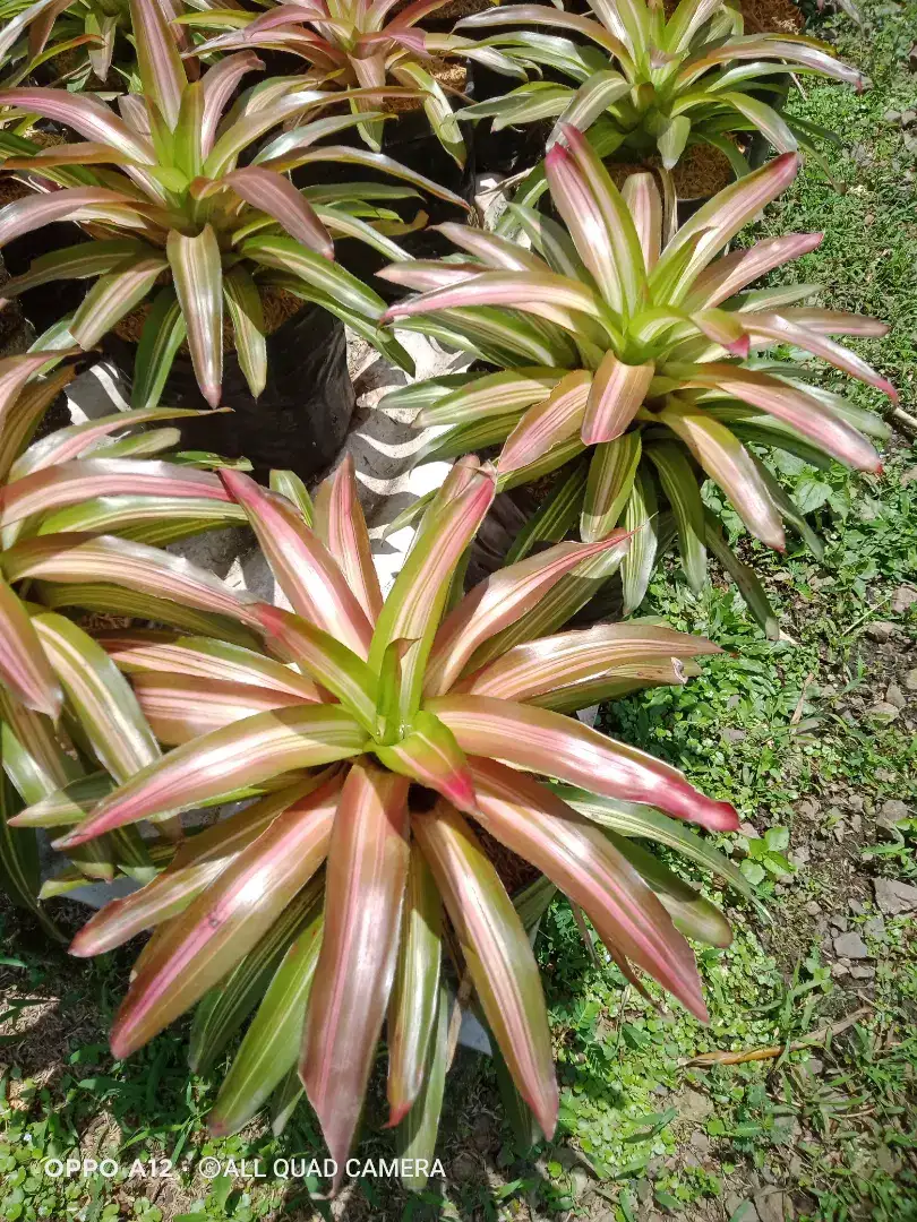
The span of the bromeliad plant at (x=380, y=806) from edge to edge is 38.6 centimetres.
distance from the pink striped leaf at (x=354, y=949) to the bromeliad plant at (x=380, y=806) is roughly 7.7 centimetres
